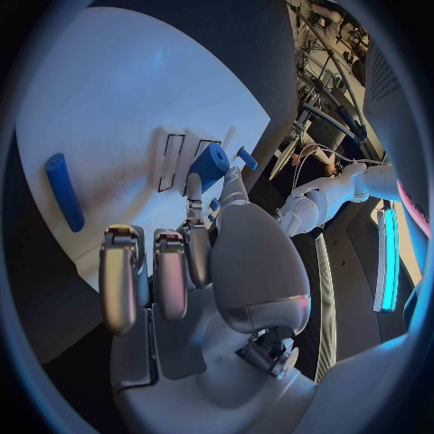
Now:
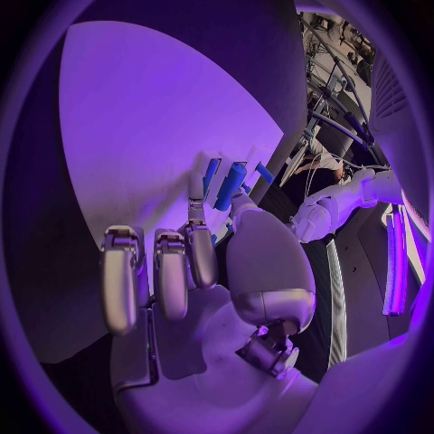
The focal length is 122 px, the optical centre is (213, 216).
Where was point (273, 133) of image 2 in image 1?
[258, 117]
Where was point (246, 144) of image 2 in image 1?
[222, 123]
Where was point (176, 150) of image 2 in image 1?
[126, 125]
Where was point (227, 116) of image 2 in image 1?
[192, 85]
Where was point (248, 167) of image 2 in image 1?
[227, 150]
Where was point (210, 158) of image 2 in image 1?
[168, 133]
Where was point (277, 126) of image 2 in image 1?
[262, 109]
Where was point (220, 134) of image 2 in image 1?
[184, 106]
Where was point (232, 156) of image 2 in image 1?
[201, 134]
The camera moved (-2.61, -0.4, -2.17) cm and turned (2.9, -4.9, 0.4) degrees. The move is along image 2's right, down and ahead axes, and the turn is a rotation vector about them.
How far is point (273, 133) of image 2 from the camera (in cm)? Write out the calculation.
Same point in image 1: (258, 117)
Lens distortion: too large to triangulate
Depth ≈ 21.8 cm
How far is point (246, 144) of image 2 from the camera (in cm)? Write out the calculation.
Same point in image 1: (222, 123)
Lens distortion: too large to triangulate
Depth ≈ 16.9 cm
